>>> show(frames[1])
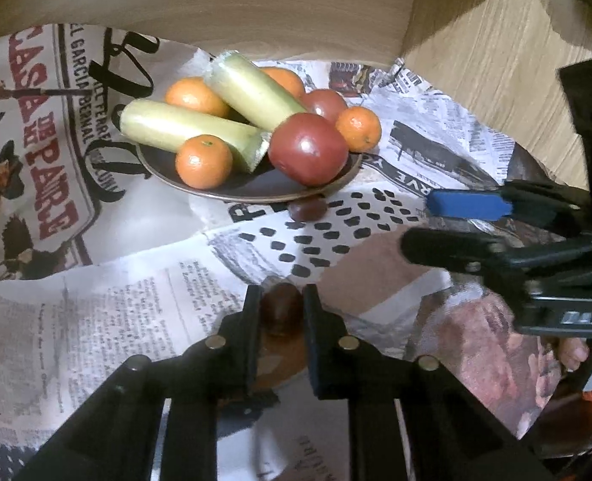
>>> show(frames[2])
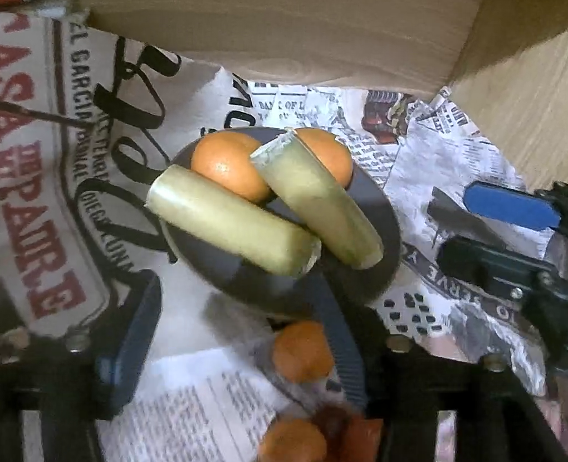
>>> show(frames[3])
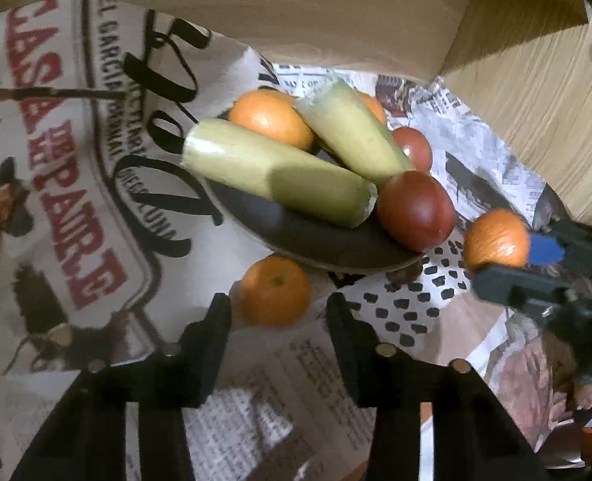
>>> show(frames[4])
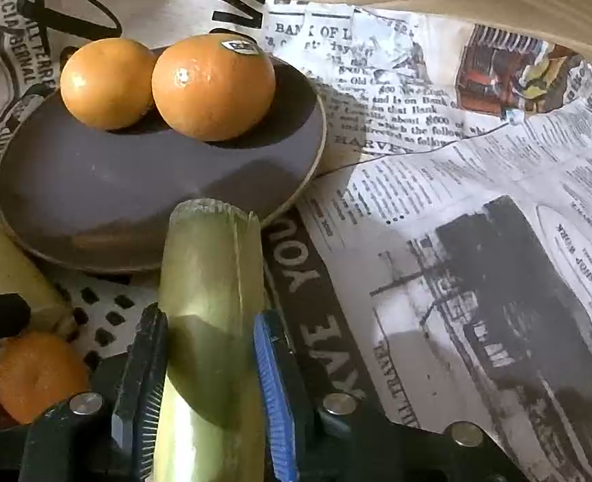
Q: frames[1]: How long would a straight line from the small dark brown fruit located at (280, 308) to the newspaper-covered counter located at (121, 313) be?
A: 3.3in
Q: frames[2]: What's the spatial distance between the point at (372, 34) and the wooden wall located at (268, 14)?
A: 5.6in
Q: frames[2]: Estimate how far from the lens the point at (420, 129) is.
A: 18.9in
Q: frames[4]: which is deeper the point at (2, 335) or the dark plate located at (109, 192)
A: the dark plate located at (109, 192)
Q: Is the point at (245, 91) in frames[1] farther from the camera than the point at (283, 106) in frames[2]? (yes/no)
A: no
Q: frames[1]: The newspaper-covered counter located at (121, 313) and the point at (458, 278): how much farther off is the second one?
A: 1.7in
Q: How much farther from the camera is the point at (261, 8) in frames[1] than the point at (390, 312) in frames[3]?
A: 3.7in
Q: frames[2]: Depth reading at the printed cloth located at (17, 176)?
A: 7.1in
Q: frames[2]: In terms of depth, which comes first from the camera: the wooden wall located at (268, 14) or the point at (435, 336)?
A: the point at (435, 336)
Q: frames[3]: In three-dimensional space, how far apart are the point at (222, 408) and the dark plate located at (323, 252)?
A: 3.7in
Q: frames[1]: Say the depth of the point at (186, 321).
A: 4.6in
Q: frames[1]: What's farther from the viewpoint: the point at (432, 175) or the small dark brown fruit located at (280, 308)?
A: the point at (432, 175)
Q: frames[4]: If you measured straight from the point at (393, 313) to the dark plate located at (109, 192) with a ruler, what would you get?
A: 6.2in
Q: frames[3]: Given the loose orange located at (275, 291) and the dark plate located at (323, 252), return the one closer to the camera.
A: the loose orange
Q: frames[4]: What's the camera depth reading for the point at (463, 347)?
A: 6.5in
